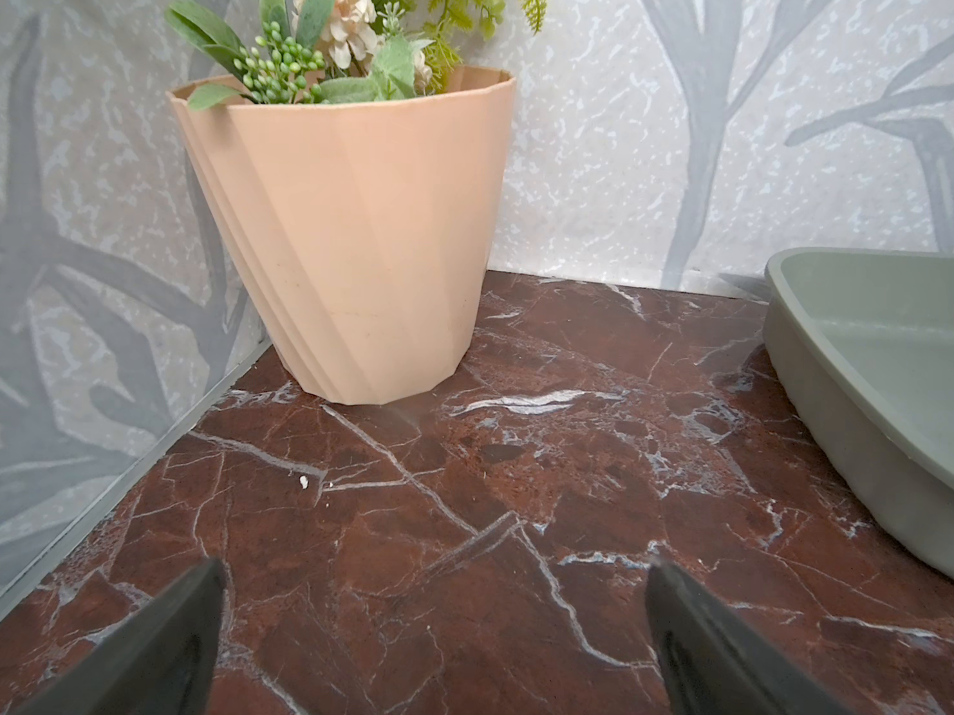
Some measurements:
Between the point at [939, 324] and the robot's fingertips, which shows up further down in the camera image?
The robot's fingertips
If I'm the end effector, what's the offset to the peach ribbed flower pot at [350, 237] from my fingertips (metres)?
Left 0.040 m / up 0.033 m / forward 0.154 m
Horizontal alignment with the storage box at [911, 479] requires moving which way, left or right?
Right
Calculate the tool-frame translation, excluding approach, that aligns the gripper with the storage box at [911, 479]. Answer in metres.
Right 0.217 m / down 0.052 m
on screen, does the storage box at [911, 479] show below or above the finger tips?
Above
